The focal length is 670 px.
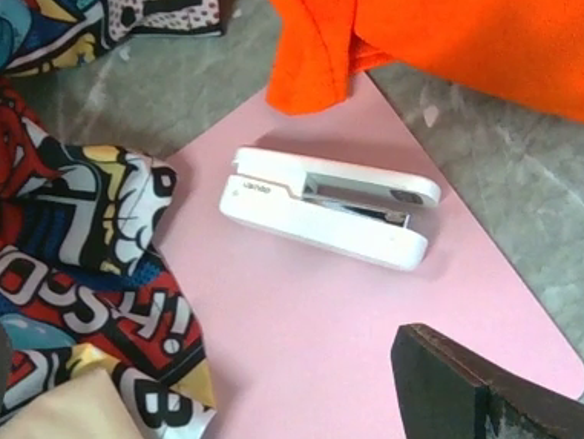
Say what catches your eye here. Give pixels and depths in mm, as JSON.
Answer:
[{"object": "pink sheet", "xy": [331, 352], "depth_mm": 329}, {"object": "white stapler", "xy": [331, 207], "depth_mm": 323}]

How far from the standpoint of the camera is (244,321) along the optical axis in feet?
1.133

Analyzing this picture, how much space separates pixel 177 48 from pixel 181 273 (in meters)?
0.140

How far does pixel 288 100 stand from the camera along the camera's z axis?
1.148 feet

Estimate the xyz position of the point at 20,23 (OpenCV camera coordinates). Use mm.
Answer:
(-158, -113, 377)

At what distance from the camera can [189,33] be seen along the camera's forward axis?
39.1 centimetres

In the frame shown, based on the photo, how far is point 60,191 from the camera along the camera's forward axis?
1.254 ft

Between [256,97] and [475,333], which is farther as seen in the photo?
[256,97]

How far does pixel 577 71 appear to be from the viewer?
0.958 ft

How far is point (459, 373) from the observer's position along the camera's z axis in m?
0.111

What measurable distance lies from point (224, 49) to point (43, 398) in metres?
0.220

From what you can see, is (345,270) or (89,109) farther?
(89,109)

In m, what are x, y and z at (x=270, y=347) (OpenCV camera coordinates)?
(-0.012, 0.066, 0.338)

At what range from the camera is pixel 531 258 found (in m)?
0.316

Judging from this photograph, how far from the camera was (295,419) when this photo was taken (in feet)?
1.066

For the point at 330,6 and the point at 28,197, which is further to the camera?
the point at 28,197

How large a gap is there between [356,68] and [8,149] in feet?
0.653

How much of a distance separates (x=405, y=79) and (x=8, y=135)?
220mm
